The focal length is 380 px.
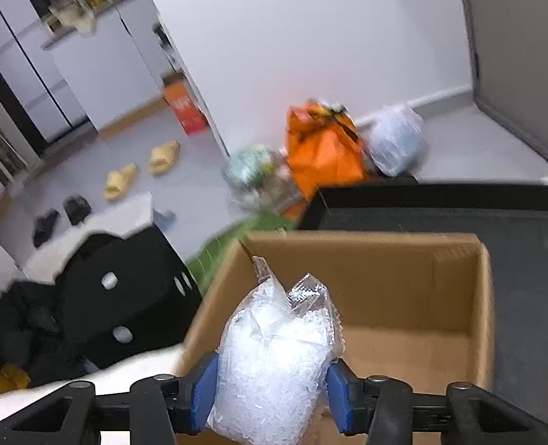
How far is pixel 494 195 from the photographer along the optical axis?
299mm

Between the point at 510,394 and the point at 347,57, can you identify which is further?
the point at 347,57

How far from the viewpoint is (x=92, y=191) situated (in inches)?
70.49

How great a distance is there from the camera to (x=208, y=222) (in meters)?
1.258

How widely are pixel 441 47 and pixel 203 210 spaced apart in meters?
1.005

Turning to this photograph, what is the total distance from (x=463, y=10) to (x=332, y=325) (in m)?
1.359

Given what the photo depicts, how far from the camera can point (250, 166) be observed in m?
1.108

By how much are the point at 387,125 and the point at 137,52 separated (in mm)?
1657

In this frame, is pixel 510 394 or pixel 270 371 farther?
pixel 510 394

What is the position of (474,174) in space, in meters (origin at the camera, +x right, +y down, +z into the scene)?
(0.593, -0.156, 1.034)

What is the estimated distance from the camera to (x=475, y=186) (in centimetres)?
30.4

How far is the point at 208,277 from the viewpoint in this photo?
1.063 metres

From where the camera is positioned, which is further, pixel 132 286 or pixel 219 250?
pixel 219 250

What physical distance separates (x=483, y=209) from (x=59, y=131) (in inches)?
121.85

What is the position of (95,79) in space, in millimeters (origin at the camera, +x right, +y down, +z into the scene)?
(-1067, -897, 2053)

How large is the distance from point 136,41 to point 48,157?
4.090 feet

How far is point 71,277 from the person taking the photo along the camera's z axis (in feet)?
2.914

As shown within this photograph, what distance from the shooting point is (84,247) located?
1098mm

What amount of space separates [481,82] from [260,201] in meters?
0.914

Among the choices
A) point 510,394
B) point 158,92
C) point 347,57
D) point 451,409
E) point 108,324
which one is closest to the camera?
point 451,409

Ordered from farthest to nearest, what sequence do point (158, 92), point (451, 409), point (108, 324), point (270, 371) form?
point (158, 92), point (108, 324), point (270, 371), point (451, 409)

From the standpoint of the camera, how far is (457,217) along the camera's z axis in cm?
32.3

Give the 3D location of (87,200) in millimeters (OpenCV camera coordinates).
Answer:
(-920, -131, 1755)
